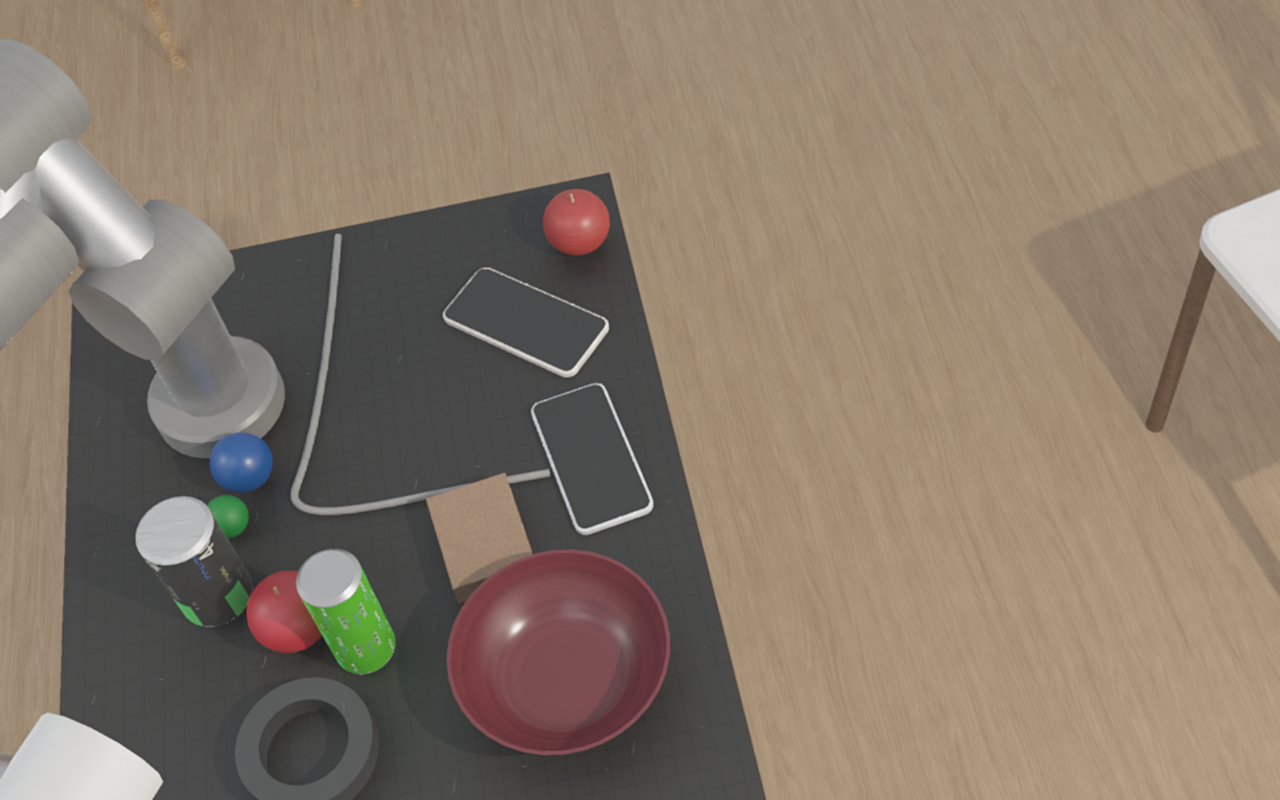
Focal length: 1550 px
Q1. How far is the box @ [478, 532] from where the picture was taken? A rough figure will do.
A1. 1.4 meters

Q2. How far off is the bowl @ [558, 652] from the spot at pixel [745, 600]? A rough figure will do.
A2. 1.0 meters

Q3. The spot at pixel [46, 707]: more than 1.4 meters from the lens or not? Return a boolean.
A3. True

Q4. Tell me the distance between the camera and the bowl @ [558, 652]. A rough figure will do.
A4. 1.3 meters

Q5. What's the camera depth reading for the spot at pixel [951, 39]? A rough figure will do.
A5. 3.0 meters

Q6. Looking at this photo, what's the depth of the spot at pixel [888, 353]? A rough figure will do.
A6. 2.6 meters

